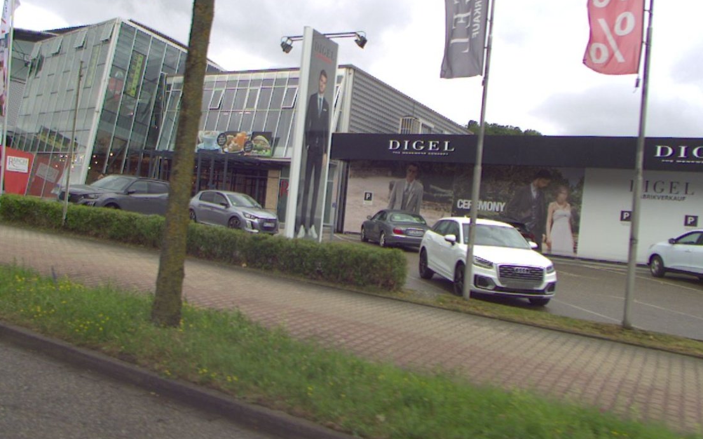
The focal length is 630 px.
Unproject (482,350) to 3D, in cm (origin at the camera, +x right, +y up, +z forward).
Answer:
(161, -157, 797)

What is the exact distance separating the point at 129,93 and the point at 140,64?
6.26ft

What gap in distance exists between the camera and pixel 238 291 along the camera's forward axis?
10.1m

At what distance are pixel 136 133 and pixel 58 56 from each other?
8.48 m

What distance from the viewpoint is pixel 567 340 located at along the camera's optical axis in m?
9.30

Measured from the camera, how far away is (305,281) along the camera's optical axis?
12.2m

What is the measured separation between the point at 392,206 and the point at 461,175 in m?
3.29

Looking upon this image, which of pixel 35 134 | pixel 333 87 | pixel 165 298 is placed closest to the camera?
pixel 165 298

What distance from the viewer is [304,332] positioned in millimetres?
7673

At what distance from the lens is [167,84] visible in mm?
37069

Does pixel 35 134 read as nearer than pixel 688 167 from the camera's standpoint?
No

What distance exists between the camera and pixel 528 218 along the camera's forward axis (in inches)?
991

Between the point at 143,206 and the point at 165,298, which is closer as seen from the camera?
the point at 165,298

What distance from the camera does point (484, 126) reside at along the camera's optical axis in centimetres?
1132

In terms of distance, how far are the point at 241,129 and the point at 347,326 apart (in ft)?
87.8

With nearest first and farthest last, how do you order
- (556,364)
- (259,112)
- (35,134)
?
(556,364)
(259,112)
(35,134)

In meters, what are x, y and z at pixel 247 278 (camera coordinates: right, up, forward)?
(-1.97, -1.08, 11.70)

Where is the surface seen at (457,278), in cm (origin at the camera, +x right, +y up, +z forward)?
(211, -116, 1294)

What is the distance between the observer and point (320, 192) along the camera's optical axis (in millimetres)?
14574

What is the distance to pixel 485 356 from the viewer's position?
760cm

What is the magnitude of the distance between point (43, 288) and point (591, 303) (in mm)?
11052

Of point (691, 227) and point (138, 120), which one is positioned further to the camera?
point (138, 120)

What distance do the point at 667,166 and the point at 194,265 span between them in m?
16.6
